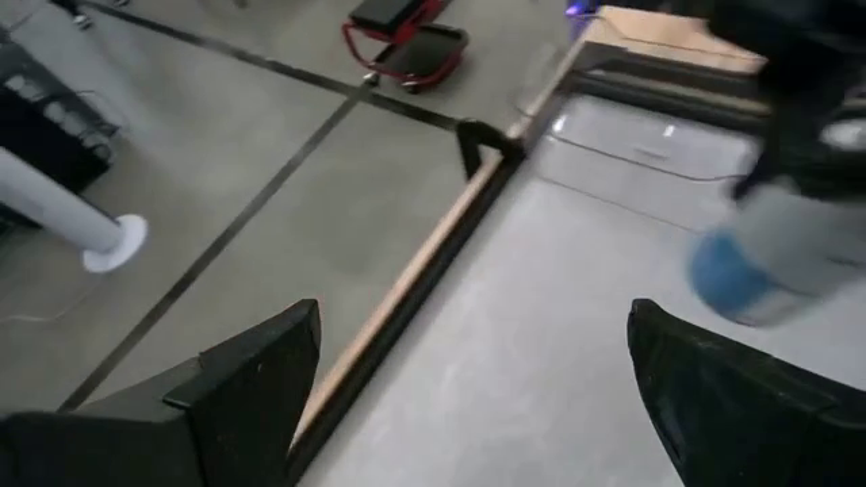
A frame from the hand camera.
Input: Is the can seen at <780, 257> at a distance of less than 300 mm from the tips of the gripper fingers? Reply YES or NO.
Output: YES
